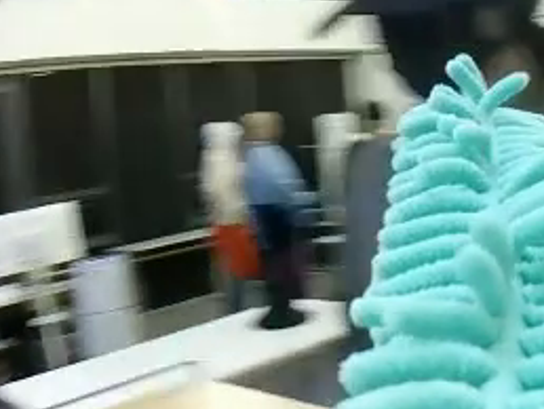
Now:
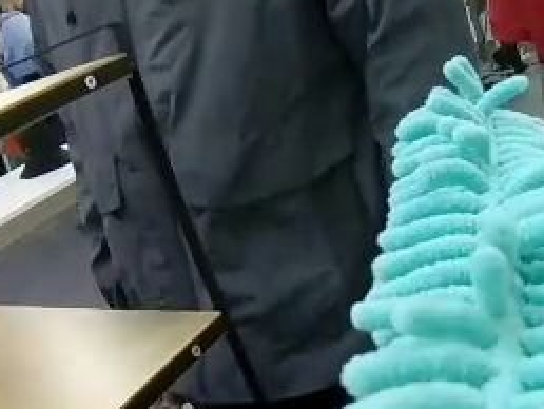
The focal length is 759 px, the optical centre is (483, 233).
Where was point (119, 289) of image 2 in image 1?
out of view
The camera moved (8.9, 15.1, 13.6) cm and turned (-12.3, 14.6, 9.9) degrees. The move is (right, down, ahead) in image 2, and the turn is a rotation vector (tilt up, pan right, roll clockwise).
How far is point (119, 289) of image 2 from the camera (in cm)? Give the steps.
Same point in image 1: out of view, so can't triangulate
Depth ≈ 78.4 cm
